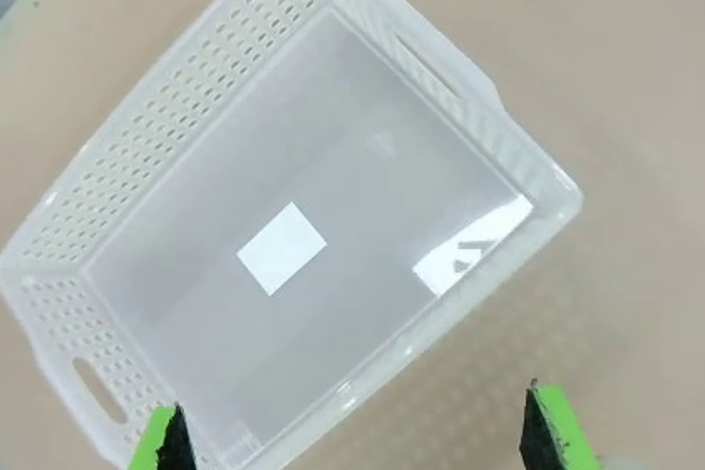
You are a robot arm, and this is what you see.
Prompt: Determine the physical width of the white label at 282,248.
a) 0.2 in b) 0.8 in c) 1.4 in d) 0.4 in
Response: c

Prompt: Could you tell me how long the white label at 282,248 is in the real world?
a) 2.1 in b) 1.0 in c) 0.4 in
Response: a

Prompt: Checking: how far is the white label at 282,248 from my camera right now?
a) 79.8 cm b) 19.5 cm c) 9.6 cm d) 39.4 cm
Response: d

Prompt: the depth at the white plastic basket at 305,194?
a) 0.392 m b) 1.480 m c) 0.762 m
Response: a

